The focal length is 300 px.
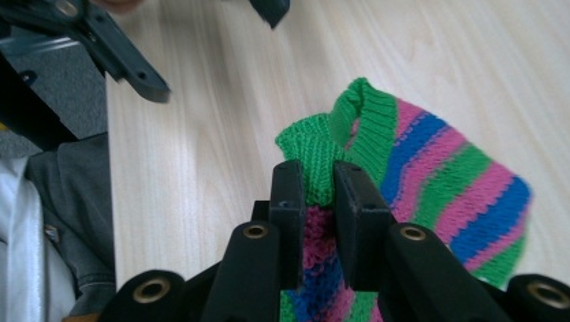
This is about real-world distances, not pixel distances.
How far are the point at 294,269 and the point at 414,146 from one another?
0.126m

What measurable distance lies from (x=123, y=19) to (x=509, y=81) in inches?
12.56

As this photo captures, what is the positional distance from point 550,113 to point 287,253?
23.3 centimetres

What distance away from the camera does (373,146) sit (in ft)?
0.549

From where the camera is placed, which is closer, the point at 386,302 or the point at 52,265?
the point at 386,302

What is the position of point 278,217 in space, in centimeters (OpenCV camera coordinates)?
(-0.2, 1.4, 7.5)

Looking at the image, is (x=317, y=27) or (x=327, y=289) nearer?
(x=327, y=289)

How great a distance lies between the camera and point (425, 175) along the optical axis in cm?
16.8

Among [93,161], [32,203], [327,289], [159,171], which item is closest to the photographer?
[327,289]

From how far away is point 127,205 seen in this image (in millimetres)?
202

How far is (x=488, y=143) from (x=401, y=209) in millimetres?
94

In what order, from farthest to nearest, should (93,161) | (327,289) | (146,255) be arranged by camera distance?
(93,161)
(146,255)
(327,289)

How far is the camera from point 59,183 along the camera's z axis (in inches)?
12.33

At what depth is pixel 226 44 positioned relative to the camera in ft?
0.806

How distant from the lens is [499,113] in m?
0.208

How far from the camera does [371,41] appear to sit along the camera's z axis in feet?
0.778

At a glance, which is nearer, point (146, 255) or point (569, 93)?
point (146, 255)

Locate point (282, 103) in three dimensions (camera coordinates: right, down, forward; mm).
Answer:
(-2, -43, 223)

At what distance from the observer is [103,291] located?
26.6cm

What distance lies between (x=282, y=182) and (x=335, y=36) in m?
0.192

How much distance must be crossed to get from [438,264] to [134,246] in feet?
0.619

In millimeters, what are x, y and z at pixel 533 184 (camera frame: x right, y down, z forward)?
(161, 16, 190)

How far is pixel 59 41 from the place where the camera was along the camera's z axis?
1.005 metres
